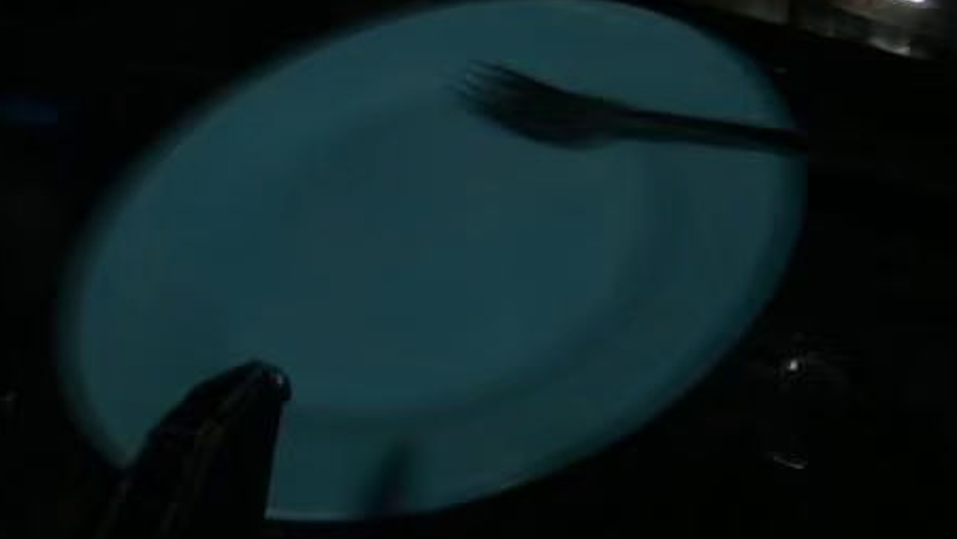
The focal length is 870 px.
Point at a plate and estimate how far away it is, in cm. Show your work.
Pixel: (482, 301)
Opposite edges: (69, 391), (736, 149)
Size in the image = sqrt((736 - 69)**2 + (391 - 149)**2) = 710 px
True size ~ 18.8 cm
Depth = focal length * true size / size in the image = 870 * 18.8 / 710 = 23.0 cm
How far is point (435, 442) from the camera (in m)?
0.193
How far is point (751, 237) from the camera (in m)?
0.204
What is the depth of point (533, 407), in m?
0.193
